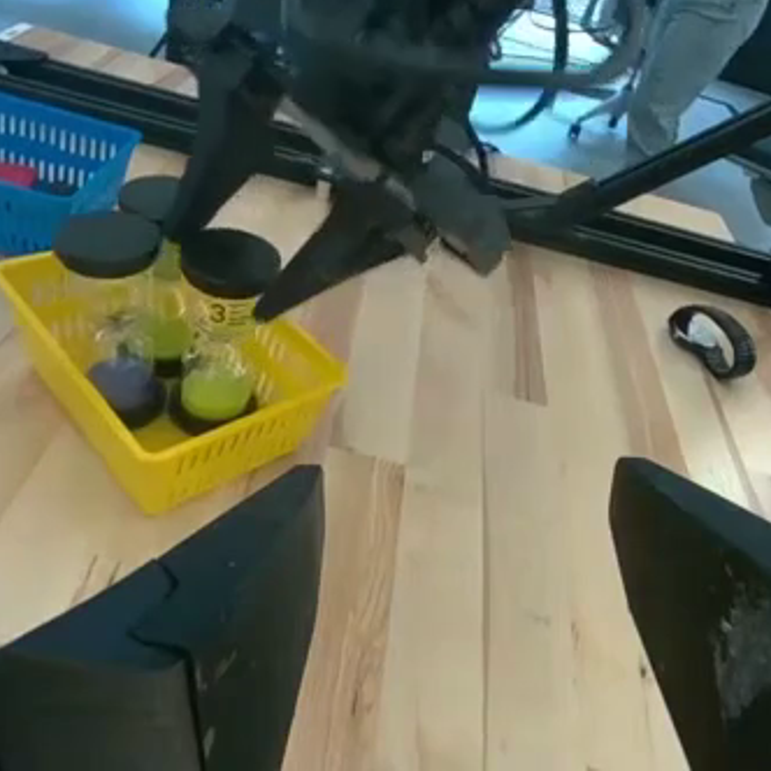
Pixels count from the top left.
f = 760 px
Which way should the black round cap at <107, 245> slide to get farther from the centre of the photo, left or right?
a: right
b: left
b: left

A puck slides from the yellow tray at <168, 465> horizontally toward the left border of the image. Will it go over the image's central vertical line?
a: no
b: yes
a: no

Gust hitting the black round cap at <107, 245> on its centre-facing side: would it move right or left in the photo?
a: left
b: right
a: left

